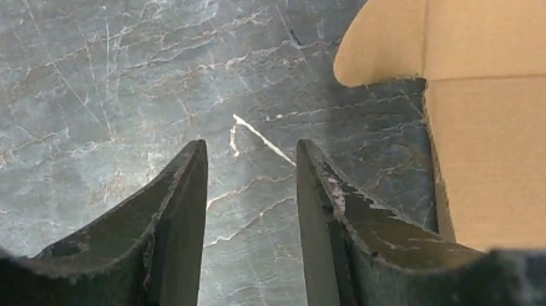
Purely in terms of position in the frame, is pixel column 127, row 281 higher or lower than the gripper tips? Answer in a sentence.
Pixel column 127, row 281 is lower in the frame.
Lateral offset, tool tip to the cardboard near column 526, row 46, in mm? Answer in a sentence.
Relative to the jaws, the side-to-side position of the cardboard near column 526, row 46 is 125 mm to the right.
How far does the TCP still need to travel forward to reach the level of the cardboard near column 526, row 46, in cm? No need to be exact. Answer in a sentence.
Only counting the approach direction, the cardboard near column 526, row 46 is forward of the fingertip plane by 7 cm.
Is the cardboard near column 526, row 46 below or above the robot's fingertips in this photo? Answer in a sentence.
The cardboard near column 526, row 46 appears above the robot's fingertips in the photo.
